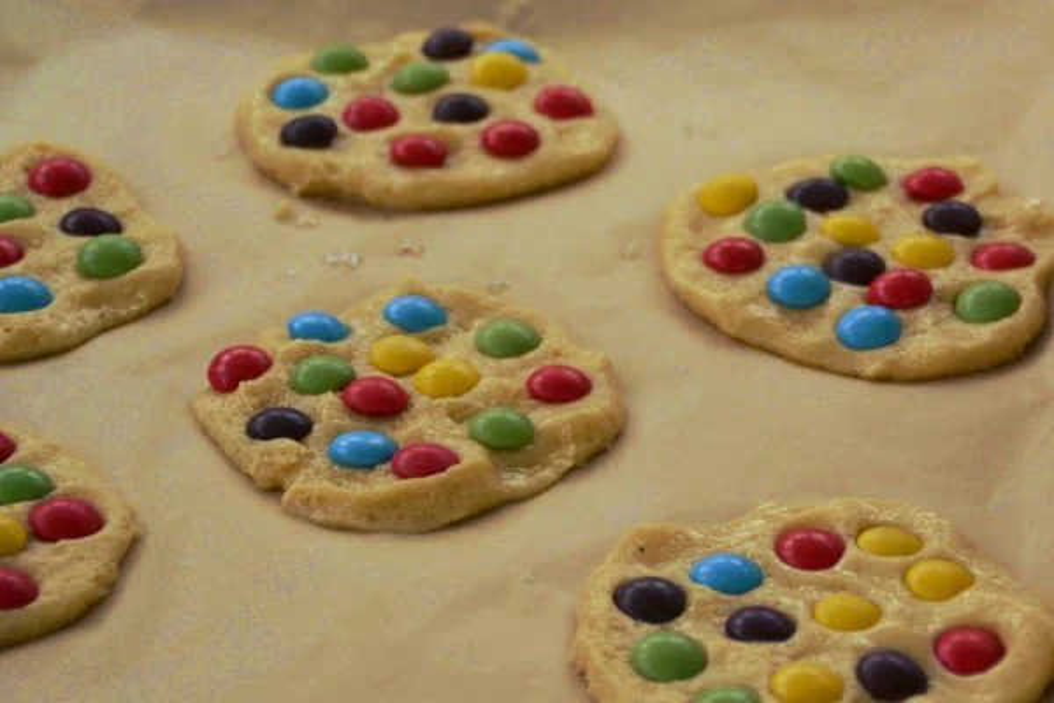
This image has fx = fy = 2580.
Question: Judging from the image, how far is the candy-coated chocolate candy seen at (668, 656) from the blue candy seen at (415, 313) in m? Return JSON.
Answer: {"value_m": 0.116}

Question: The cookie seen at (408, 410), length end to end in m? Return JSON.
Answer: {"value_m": 0.084}

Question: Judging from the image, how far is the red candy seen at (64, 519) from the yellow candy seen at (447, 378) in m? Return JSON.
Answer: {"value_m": 0.083}

